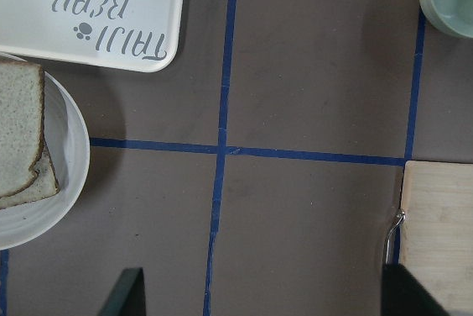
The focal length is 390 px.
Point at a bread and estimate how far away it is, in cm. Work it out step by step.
Location: (1, 91)
Edges: (2, 61), (2, 197)
Span in the image = 197 − 61 = 136 px
Real span ≈ 13.5 cm
Distance from the camera = focal length × real span ÷ span in the image = 390 × 13.5 ÷ 136 = 38.7 cm
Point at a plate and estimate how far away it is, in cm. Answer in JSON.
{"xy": [3, 229], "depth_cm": 43.2}
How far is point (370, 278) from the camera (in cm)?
49.9
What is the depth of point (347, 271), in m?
0.495
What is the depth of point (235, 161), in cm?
47.2
